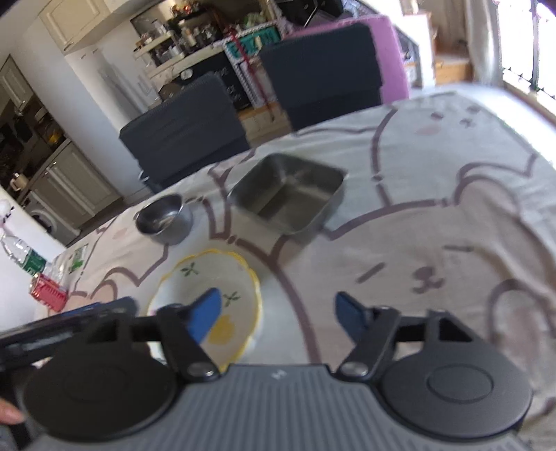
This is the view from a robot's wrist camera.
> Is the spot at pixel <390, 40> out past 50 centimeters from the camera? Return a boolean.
True
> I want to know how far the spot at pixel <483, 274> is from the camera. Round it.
20 centimeters
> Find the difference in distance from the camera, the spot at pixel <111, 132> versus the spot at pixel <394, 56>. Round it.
34 centimeters
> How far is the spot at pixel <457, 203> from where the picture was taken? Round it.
26 centimeters
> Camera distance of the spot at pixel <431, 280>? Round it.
23 centimeters
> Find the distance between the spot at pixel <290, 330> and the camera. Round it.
25 centimeters
